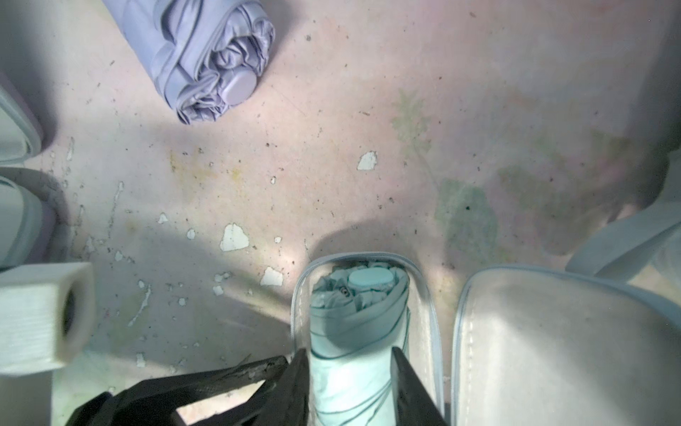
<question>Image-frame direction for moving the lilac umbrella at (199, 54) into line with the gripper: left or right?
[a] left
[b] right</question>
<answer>[b]</answer>
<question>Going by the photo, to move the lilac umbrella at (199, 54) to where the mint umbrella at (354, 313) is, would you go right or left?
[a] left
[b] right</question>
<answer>[b]</answer>
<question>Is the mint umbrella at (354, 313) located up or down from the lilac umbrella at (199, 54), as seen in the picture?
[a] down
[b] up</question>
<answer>[a]</answer>
